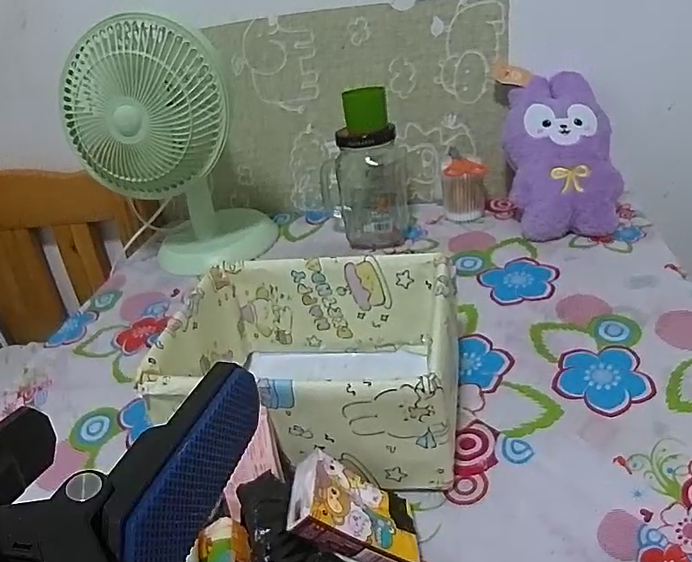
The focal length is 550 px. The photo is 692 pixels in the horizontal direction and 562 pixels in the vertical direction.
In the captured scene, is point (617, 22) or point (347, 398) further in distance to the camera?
point (617, 22)

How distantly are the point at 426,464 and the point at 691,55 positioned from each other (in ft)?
2.159

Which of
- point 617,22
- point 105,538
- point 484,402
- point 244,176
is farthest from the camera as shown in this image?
point 244,176

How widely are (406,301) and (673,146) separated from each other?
520mm

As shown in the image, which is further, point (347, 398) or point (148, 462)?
point (347, 398)

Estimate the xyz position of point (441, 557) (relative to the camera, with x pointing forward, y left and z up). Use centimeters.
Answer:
(29.7, -4.7, -16.6)

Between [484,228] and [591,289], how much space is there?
19.1 centimetres

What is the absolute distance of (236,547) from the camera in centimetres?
28.5

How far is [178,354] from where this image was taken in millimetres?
384

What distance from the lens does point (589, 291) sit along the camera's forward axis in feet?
1.662

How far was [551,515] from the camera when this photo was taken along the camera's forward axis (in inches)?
11.89

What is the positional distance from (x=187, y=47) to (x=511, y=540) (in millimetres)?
534

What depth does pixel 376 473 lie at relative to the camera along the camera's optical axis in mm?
334

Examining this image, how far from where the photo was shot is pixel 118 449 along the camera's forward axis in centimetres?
42.4

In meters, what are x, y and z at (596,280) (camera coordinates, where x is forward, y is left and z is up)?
(0.522, -0.255, -0.003)

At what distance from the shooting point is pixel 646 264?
0.526 m

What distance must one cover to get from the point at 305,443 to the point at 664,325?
0.328 meters

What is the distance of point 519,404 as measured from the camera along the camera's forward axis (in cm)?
39.6

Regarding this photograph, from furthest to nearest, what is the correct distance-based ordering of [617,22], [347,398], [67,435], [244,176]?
[244,176], [617,22], [67,435], [347,398]

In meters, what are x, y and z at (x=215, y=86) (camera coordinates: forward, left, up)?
(0.556, 0.148, 0.201)

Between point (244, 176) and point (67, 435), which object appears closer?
point (67, 435)

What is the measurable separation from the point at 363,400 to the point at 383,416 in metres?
0.016

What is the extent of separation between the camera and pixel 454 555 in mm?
296
